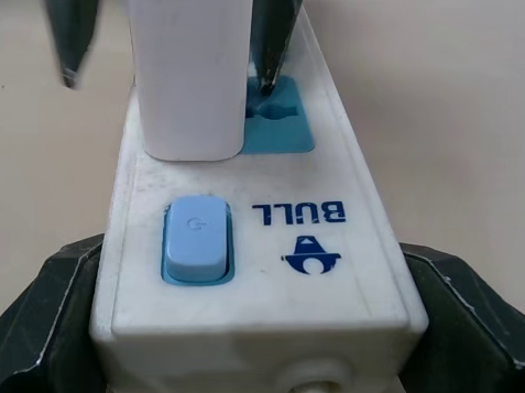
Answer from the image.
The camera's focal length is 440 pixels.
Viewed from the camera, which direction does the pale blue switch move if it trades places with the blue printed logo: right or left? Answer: Right.
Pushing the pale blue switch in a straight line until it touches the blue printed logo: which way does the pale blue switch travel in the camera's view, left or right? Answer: Right.
